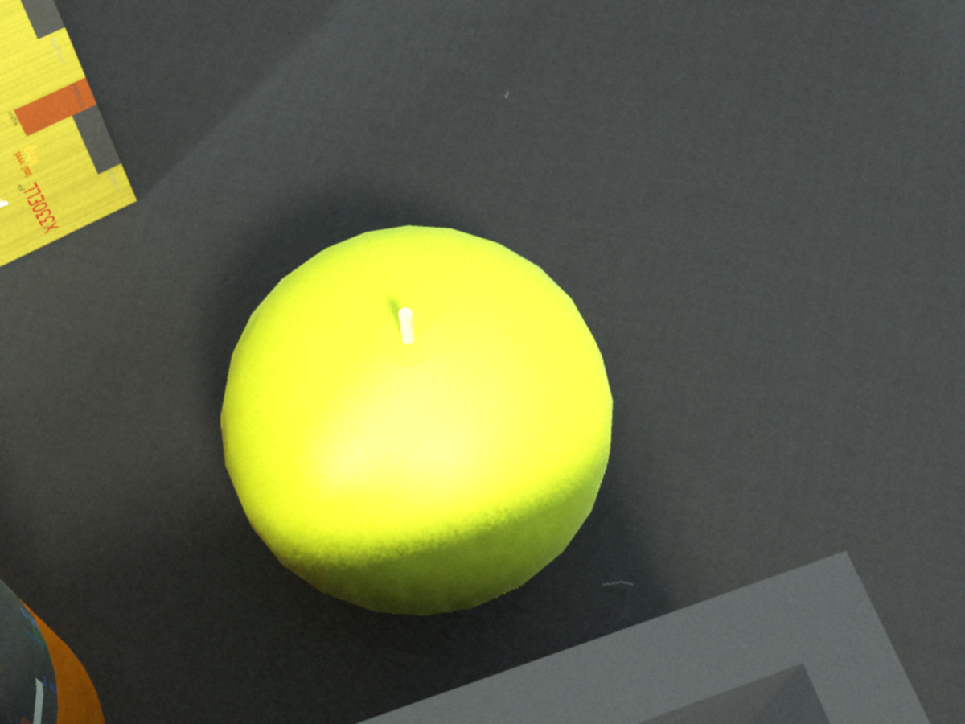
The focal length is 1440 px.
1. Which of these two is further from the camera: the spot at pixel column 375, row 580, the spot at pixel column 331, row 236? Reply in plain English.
The spot at pixel column 331, row 236, by depth.
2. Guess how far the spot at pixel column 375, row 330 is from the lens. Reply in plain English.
About 278 mm.
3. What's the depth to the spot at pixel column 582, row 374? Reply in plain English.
It's about 290 mm away.
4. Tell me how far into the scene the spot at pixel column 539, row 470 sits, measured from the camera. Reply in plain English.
Looks like 280 mm.
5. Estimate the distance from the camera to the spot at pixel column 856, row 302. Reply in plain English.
The depth is 367 mm.
